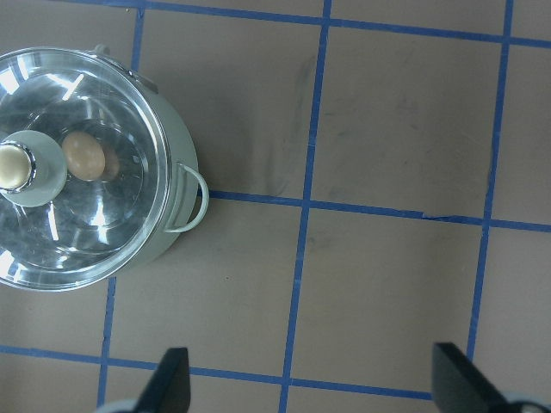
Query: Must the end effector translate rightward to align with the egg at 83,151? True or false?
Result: False
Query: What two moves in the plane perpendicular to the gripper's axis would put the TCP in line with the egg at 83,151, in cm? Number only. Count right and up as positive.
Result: (-23.1, 9.4)
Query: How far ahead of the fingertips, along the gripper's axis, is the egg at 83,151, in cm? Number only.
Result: 29.7
